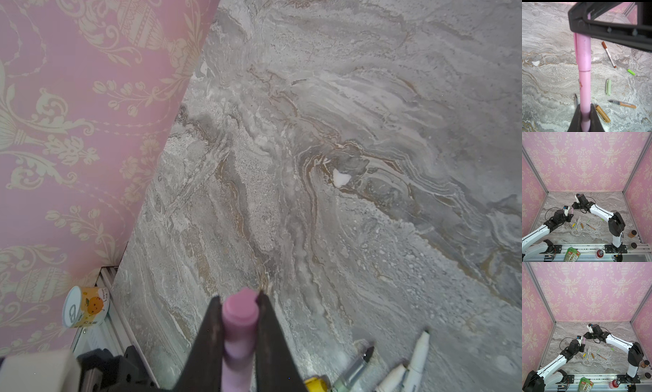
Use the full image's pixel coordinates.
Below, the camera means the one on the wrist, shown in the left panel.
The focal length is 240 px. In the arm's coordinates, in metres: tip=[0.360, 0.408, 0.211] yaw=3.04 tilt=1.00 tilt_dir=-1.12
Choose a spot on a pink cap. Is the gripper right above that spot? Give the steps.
Pink cap: pixel (239, 314)
Spot straight below the gripper: (359, 279)
Offset right in the picture ≈ 0.011 m (measured parallel to the ground, though from here the point appears left of the landing spot)
Offset up in the picture ≈ 0.001 m
Picture right, in the arm's axes = (cos(yaw), sin(yaw)) = (cos(3.04), sin(3.04)) = (-0.995, 0.101)
Picture up, in the arm's axes = (-sin(yaw), cos(yaw)) = (-0.101, -0.995)
Move = offset right * picture right + offset up * picture up = 0.011 * (-0.995, 0.101) + 0.001 * (-0.101, -0.995) = (-0.011, 0.000) m
Target = tip + move = (0.360, 0.408) + (-0.011, 0.000) = (0.349, 0.408) m
Length of the move = sqrt((-0.011)^2 + 0.000^2) = 0.011 m
Lined up (within 0.02 m)? 0.011 < 0.02, so yes
